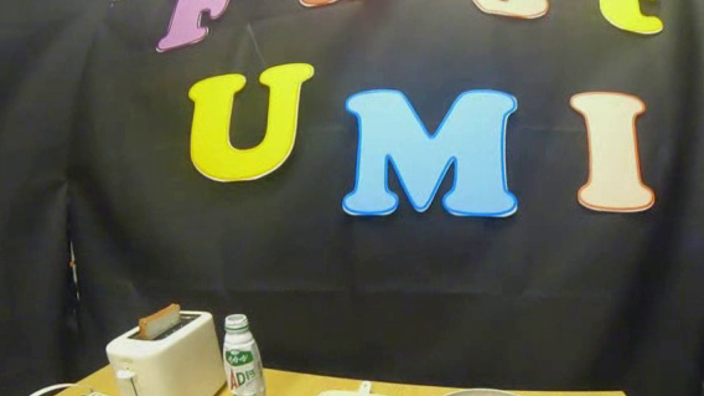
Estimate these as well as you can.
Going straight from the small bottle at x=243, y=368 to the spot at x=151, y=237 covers 51.6 centimetres.
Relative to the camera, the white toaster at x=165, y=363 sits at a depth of 52.7 centimetres.
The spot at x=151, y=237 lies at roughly 91.8 centimetres from the camera.
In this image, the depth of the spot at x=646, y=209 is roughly 66.5 centimetres.
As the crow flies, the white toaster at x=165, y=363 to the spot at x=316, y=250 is 40.3 centimetres.
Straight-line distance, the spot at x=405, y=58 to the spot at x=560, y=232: 52.3 centimetres.
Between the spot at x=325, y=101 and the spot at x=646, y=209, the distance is 70.5 centimetres.
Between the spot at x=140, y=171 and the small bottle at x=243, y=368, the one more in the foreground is the small bottle at x=243, y=368.
